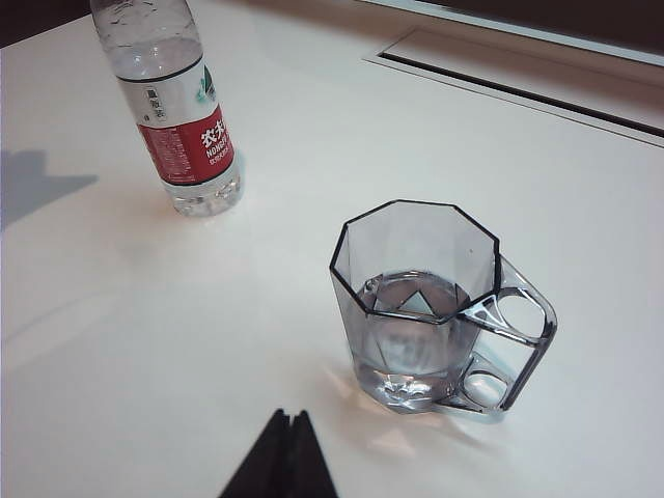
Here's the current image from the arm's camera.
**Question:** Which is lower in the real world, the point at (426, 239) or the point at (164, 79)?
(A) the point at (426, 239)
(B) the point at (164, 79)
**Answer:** (A)

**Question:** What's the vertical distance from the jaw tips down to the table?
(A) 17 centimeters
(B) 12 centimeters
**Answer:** (A)

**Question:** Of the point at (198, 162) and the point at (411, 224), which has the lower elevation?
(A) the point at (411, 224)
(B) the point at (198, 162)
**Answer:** (B)

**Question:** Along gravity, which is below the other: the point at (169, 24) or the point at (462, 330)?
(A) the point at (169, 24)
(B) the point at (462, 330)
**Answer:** (B)

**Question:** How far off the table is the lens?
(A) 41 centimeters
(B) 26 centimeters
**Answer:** (B)

